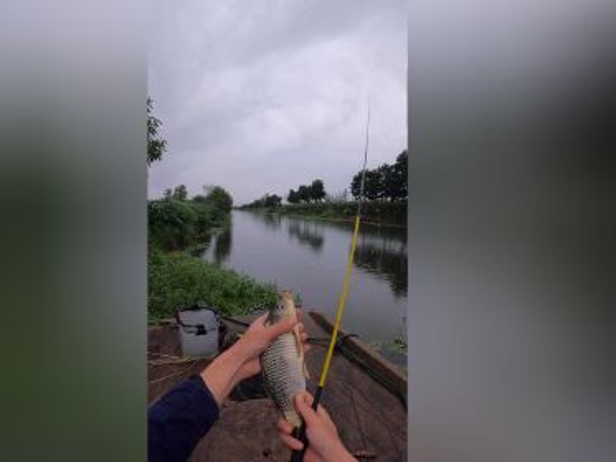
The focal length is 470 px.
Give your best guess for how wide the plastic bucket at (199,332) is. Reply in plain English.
Width-wise, the plastic bucket at (199,332) comes in at 1.0 ft.
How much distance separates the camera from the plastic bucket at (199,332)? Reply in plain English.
Seen from the camera, the plastic bucket at (199,332) lies at a depth of 8.8 ft.
